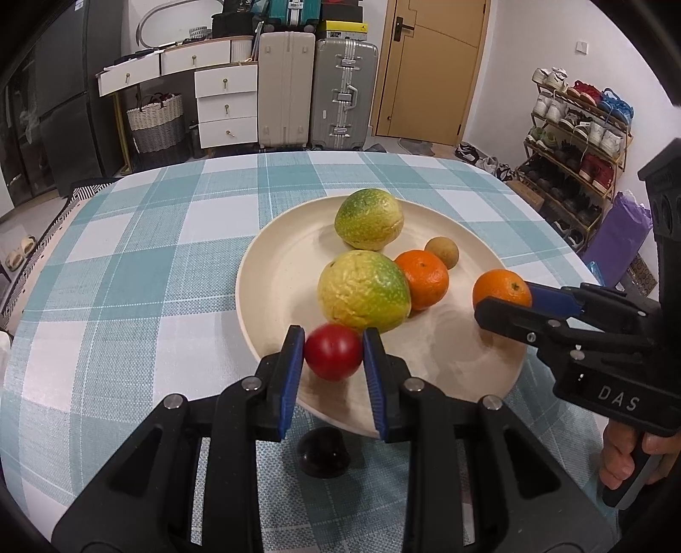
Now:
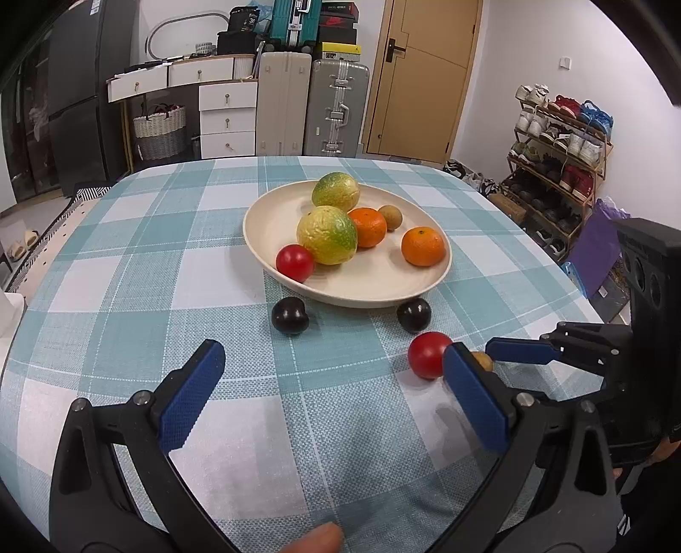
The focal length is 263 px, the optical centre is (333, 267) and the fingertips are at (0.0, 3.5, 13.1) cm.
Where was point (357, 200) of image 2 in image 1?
[400, 229]
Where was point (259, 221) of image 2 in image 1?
[262, 272]
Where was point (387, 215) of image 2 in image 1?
[442, 254]
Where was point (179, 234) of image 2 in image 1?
[153, 287]
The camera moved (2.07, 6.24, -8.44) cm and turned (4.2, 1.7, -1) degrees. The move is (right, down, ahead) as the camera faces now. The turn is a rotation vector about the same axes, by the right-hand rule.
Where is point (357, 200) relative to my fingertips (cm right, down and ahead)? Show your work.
In image 1: (400, 229)
Lens distortion: small
Without the rotation = (400, 229) rotated by (-4.2, -1.7, 1) degrees = (392, 250)
Disparity in y = 250 - 200 = 50 px
Pixels from centre = 250 - 267 = -17 px
Depth = (focal length * move down - pixels from centre * move ahead) / disparity = (263 * 6.24 - (-17) * (-8.44)) / 50 = (1641.12 - 143.48) / 50 = 1497.64 / 50 = 30.0 cm
Right of the camera ~ 2.9 cm
Down from the camera ~ -7.8 cm
Offset = (right, down, depth) - fingertips = (2.9, -7.8, 30.0) - (0.0, 3.5, 13.1) = (2.9, -11.3, 16.9) cm
If I closed now, would that point be between the fingertips? no
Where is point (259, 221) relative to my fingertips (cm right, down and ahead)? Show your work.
In image 1: (262, 272)
Lens distortion: small
Without the rotation = (262, 272) rotated by (-4.2, -1.7, 1) degrees = (253, 290)
Disparity in y = 290 - 221 = 69 px
Pixels from centre = 290 - 267 = 23 px
Depth = (focal length * move down - pixels from centre * move ahead) / disparity = (263 * 6.24 - 23 * (-8.44)) / 69 = (1641.12 - (-194.12)) / 69 = 1835.24 / 69 = 26.6 cm
Right of the camera ~ -7.7 cm
Down from the camera ~ -4.7 cm
Offset = (right, down, depth) - fingertips = (-7.7, -4.7, 26.6) - (0.0, 3.5, 13.1) = (-7.7, -8.2, 13.5) cm
If I closed now, would that point be between the fingertips? no
